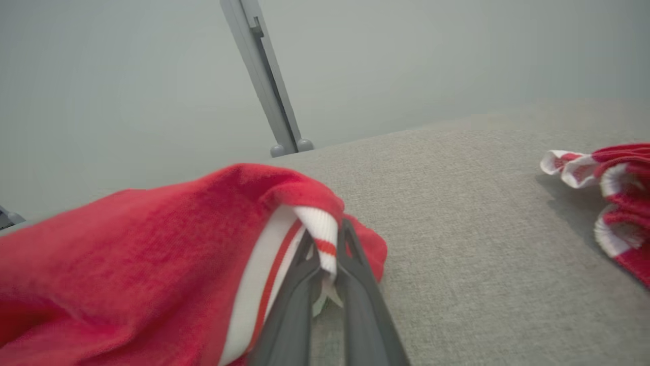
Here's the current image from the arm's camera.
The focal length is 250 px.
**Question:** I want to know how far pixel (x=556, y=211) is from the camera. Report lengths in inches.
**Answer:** Roughly 6.2 in.

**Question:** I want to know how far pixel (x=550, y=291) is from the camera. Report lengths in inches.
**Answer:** Roughly 4.8 in.

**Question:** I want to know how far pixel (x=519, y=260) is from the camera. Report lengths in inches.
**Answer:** Roughly 5.4 in.

